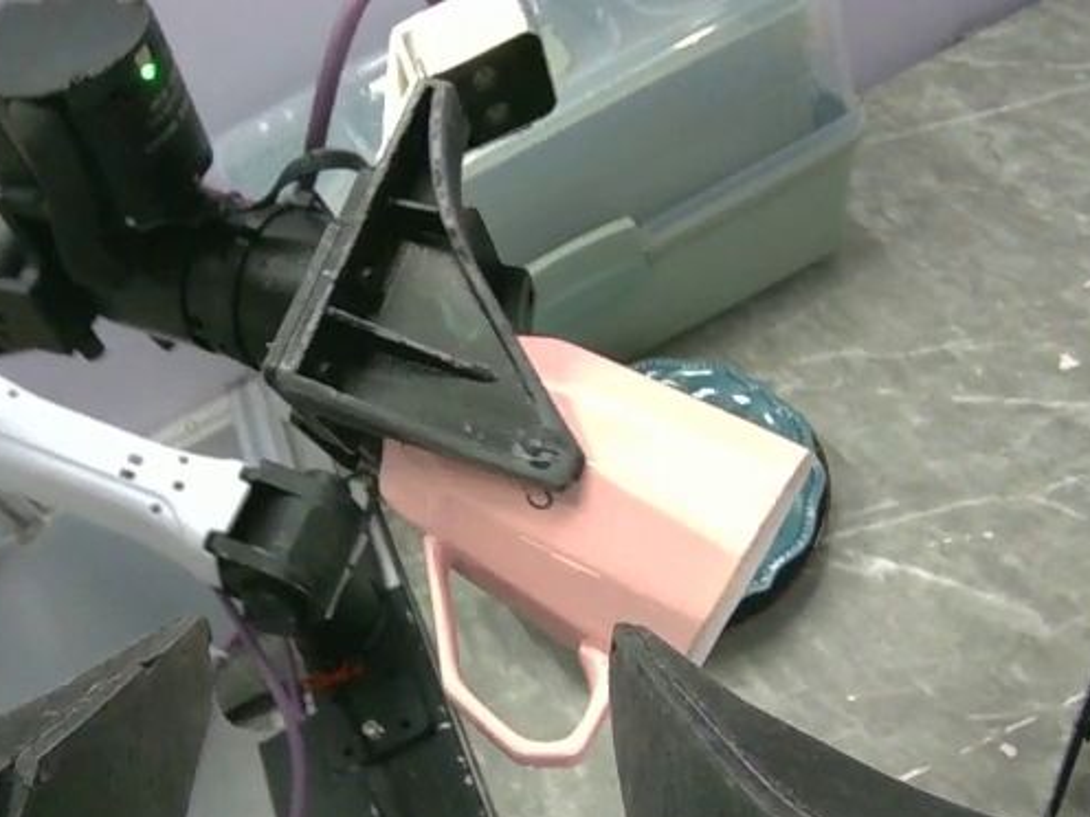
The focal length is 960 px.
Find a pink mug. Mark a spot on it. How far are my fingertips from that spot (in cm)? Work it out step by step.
Where the fingertips would meet: pixel (404, 642), depth ≈ 14.9 cm
Pink mug: pixel (640, 547), depth ≈ 24.2 cm
Ahead = object depth - fingertip depth = 24.2 - 14.9 = 9.3 cm
Right of the fingertips ≈ 5.6 cm
Down from the fingertips ≈ -1.2 cm
Straight-line distance = √(ahead² + right² + down²) = √(9.3² + 5.6² + (-1.2)²) = 10.9 cm
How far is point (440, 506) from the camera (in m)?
0.270
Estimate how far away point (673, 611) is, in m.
0.240
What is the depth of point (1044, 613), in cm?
50.5
